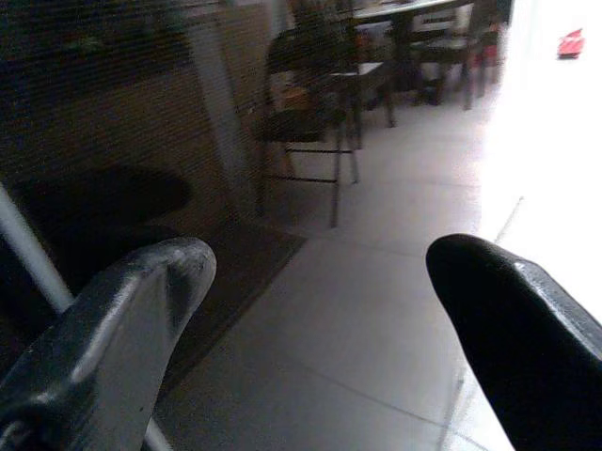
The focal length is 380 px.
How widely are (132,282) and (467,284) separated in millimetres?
72

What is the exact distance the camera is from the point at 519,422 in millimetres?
71

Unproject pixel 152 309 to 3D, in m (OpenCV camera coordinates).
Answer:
(-0.028, 0.017, 0.073)

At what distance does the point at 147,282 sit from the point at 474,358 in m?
0.072

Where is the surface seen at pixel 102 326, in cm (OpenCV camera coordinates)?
(-3.2, 1.7, 6.1)

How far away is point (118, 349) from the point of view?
6.1 cm

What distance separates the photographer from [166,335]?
7.6cm

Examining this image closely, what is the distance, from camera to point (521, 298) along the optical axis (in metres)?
0.070

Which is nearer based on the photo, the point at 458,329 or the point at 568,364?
the point at 568,364

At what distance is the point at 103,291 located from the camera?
65mm

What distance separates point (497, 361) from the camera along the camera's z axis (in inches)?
2.94

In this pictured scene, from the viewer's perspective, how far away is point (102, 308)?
0.206 ft

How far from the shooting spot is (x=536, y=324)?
0.065 m

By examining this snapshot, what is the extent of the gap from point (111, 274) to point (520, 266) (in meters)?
0.077

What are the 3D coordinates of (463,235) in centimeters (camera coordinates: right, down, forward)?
(4.3, 0.4, 10.2)

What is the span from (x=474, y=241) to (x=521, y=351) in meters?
0.040

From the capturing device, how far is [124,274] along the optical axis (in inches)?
2.75

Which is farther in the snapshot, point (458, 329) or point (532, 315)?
point (458, 329)
